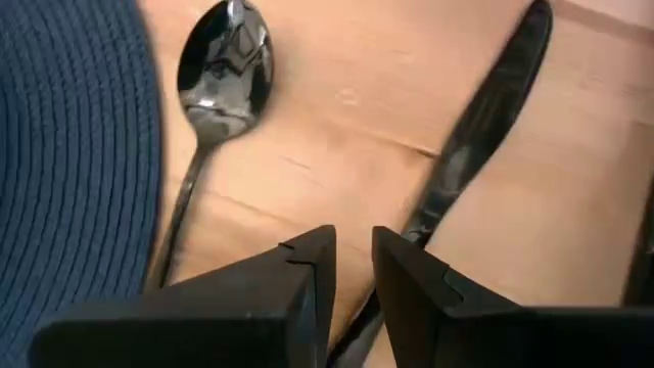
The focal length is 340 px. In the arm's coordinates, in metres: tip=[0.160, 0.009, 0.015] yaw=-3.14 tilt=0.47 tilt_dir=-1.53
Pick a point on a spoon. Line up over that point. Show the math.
Spoon: at (226, 62)
Going straight down, the gripper lands at: (351, 237)
Error right in the picture ~ -0.051 m
Error up in the picture ~ 0.071 m
Picture right, in the arm's axes = (cos(yaw), sin(yaw)) = (cos(-3.14), sin(-3.14)) = (-1.000, -0.002)
Picture up, in the arm's axes = (-sin(yaw), cos(yaw)) = (0.002, -1.000)
Move = error right * picture right + error up * picture up = -0.051 * (-1.000, -0.002) + 0.071 * (0.002, -1.000) = (0.051, -0.071) m
New position = tip + move = (0.160, 0.009) + (0.051, -0.071) = (0.211, -0.062) m
Distance to move = sqrt(0.051**2 + (-0.071)**2) = 0.087 m
Lined up already (within 0.02 m)? 0.087 >= 0.02, so no
